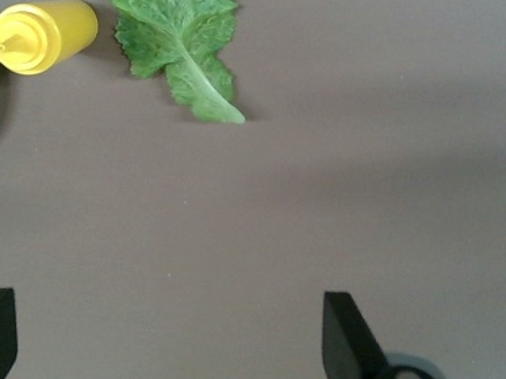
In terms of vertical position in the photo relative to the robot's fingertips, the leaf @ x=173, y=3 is further up.
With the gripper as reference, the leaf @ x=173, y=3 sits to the left.
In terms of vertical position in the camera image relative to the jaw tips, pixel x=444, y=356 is further down.
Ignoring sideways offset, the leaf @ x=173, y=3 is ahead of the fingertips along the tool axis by 322 millimetres.
